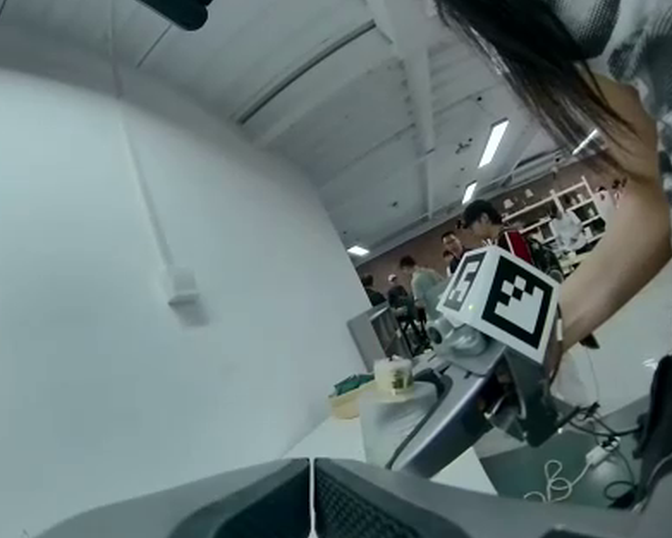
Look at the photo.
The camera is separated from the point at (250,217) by 123.8 cm.
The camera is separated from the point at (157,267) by 62.8 cm.
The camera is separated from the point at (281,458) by 64.2 cm.
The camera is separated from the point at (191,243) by 79.6 cm.
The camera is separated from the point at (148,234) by 65.2 cm.
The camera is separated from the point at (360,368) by 152.1 cm.
